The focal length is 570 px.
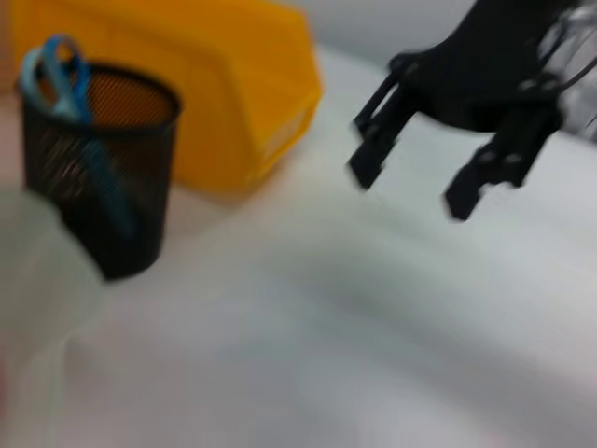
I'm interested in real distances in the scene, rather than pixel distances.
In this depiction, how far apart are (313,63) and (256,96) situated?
0.193ft

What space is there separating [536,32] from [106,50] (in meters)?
0.271

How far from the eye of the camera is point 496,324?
392 mm

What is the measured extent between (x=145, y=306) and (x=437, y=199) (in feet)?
0.971

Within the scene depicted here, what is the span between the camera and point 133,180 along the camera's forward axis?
0.982 ft

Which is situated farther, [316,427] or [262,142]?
[262,142]

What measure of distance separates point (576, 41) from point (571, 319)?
1.938 meters

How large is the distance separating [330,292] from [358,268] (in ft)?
0.128

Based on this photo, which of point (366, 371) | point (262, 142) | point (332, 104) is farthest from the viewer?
point (332, 104)

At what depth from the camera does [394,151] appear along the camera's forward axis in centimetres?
57.7

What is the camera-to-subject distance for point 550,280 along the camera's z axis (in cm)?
45.3

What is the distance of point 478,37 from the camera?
1.025ft

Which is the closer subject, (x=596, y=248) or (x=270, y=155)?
(x=270, y=155)

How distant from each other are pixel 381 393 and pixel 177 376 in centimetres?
11.1

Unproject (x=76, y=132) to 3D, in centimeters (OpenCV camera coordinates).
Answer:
(-10.2, -4.4, 27.0)

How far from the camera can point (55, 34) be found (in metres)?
0.402

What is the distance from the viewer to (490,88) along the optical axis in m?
0.303

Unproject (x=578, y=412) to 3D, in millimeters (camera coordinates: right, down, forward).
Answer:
(171, 111, 343)

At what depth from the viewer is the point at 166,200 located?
33.9 cm

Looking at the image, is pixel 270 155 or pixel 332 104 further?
pixel 332 104

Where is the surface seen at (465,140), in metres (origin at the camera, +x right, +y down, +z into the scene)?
(0.195, -0.097, 0.646)

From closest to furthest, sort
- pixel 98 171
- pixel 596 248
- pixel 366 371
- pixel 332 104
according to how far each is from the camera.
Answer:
pixel 98 171 < pixel 366 371 < pixel 596 248 < pixel 332 104

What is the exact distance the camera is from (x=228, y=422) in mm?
278
